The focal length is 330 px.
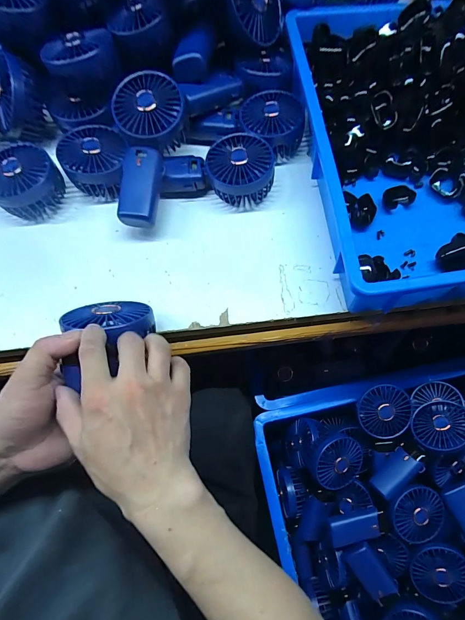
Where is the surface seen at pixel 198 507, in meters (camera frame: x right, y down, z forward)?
(-0.025, 0.154, 0.229)

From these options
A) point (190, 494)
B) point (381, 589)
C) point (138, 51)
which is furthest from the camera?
point (138, 51)

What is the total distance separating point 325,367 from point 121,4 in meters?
0.546

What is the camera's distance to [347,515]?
1.391 feet

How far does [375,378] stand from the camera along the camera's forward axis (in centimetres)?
54.0

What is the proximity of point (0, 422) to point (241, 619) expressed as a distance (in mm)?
240

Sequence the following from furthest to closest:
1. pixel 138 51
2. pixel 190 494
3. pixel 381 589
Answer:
pixel 138 51, pixel 381 589, pixel 190 494

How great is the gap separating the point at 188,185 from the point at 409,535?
1.942 ft

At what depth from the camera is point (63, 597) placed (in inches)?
7.12

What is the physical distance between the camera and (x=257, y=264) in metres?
0.449

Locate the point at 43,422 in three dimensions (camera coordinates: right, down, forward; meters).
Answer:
(-0.156, 0.100, 0.284)

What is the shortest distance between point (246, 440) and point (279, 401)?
0.114 m

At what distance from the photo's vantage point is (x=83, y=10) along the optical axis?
510 millimetres

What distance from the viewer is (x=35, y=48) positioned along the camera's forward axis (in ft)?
1.806

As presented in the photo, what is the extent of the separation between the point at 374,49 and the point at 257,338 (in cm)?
42.9

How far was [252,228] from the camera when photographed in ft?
1.563

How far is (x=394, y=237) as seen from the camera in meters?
0.450

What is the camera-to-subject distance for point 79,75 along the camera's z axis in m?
0.509

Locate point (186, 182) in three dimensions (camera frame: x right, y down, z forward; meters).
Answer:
(-0.052, -0.151, 0.490)

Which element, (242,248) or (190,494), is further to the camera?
(242,248)

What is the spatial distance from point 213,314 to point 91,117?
309 mm

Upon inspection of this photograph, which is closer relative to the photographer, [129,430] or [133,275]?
[129,430]
